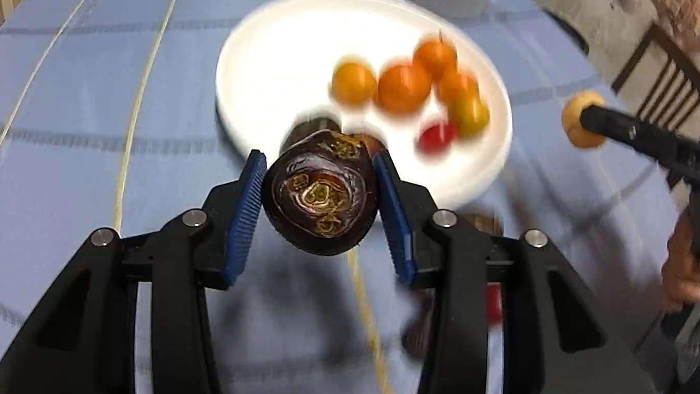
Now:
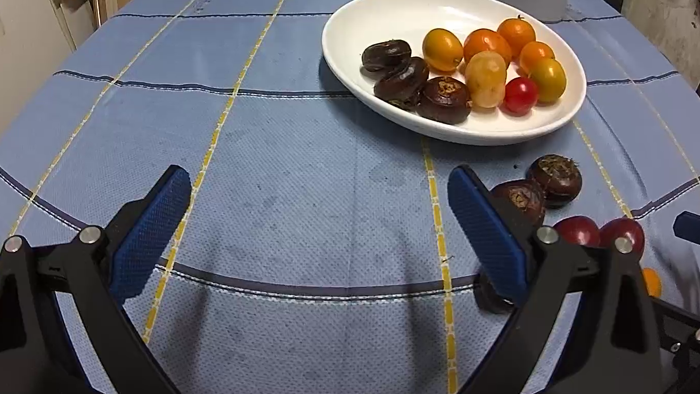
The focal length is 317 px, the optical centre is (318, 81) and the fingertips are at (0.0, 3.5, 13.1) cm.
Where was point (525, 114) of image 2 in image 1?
[443, 153]
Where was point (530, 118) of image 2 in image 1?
[449, 161]
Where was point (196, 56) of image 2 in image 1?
[83, 91]
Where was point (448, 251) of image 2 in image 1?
[374, 318]
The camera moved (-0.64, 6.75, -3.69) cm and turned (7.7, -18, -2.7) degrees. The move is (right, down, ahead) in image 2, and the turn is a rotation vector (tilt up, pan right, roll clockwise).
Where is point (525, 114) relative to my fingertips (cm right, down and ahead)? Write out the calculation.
Match in image 1: (443, 153)
Lens distortion: large, but it mostly cancels out here
Corrected for the turn = (443, 153) rotated by (-7.7, 18, 2.7) degrees = (584, 231)
Disparity in y = 231 − 114 = 117 px
Pixels from centre = 231 − 81 = 150 px
Depth = (focal length × move down − pixels from centre × move ahead) / disparity = (317 × 6.75 − 150 × (-3.69)) / 117 = (2139.75 − (-553.5)) / 117 = 2693.25 / 117 = 23.0 cm
Right of the camera ≈ 17.8 cm
Down from the camera ≈ 2.9 cm
From the fingertips = (right, down, depth) − fingertips = (17.8, 2.9, 23.0) − (0.0, 3.5, 13.1) = (17.8, -0.6, 9.9) cm
Would the fingertips close on that exact spot? no
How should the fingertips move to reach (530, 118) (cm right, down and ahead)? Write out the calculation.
Match in image 1: (449, 161)
Lens distortion: large, but it mostly cancels out here
Corrected for the turn = (449, 161) rotated by (-7.7, 18, 2.7) degrees = (594, 243)
Disparity in y = 243 − 118 = 125 px
Pixels from centre = 243 − 81 = 162 px
Depth = (focal length × move down − pixels from centre × move ahead) / disparity = (317 × 6.75 − 162 × (-3.69)) / 125 = (2139.75 − (-597.78)) / 125 = 2737.53 / 125 = 21.9 cm
Right of the camera ≈ 17.6 cm
Down from the camera ≈ 3.1 cm
From the fingertips = (right, down, depth) − fingertips = (17.6, 3.1, 21.9) − (0.0, 3.5, 13.1) = (17.6, -0.4, 8.8) cm
Would the fingertips close on that exact spot? no
